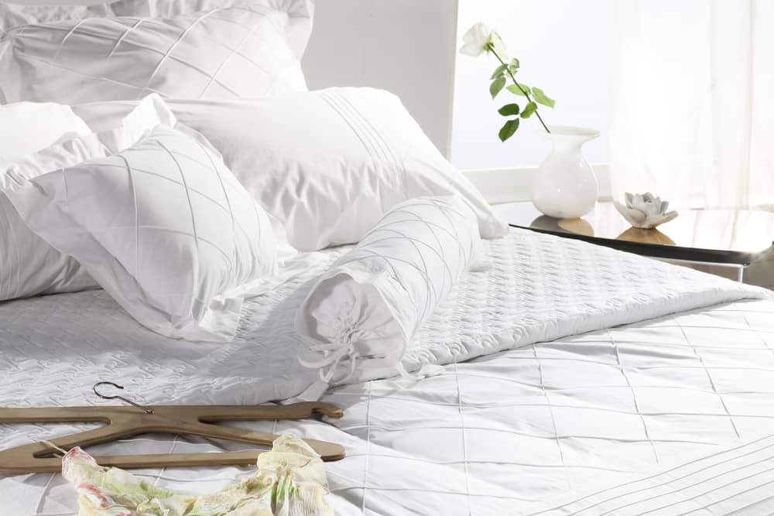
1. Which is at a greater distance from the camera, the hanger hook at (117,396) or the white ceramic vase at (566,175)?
The white ceramic vase.
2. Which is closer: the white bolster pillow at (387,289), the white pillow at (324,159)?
The white bolster pillow.
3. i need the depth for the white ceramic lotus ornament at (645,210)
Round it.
102 inches.
